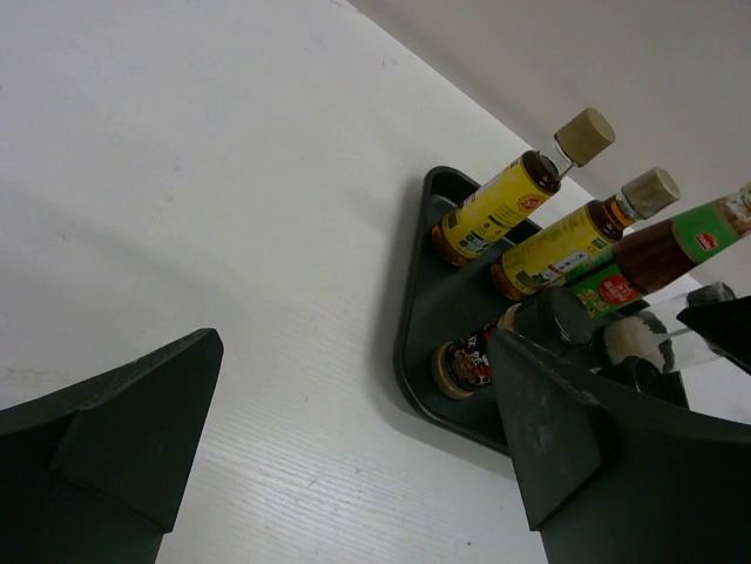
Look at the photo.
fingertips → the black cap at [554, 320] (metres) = 0.142
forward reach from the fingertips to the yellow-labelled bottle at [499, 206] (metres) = 0.178
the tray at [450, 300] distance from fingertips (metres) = 0.231
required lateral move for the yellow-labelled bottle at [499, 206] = right
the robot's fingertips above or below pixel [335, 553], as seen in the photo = above
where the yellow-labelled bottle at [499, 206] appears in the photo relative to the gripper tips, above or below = above
